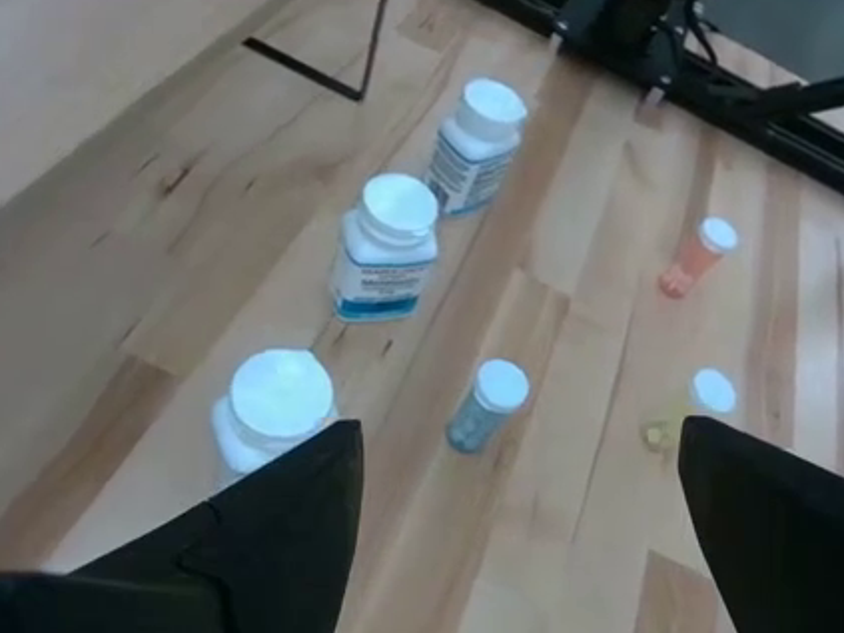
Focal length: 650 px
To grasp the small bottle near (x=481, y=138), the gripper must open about 2.0 inches.
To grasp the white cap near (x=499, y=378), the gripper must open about 1.1 inches.
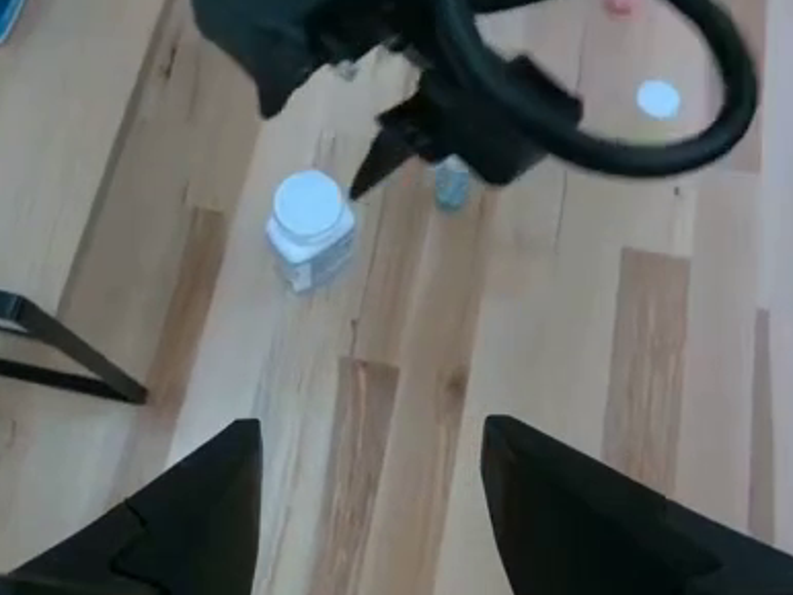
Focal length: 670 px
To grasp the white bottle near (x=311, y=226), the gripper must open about 1.9 inches.
